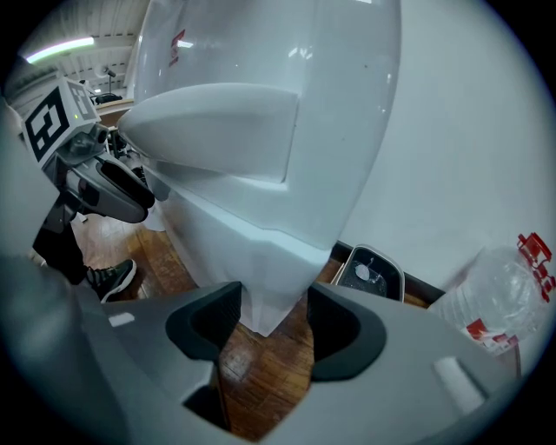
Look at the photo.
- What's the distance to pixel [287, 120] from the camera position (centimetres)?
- 3.5 centimetres
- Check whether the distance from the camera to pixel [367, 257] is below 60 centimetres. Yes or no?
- Yes
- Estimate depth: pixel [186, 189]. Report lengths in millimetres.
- 85 millimetres
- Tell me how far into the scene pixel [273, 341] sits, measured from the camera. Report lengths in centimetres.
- 26.9 centimetres
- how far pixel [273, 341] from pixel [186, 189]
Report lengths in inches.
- 15.4 inches
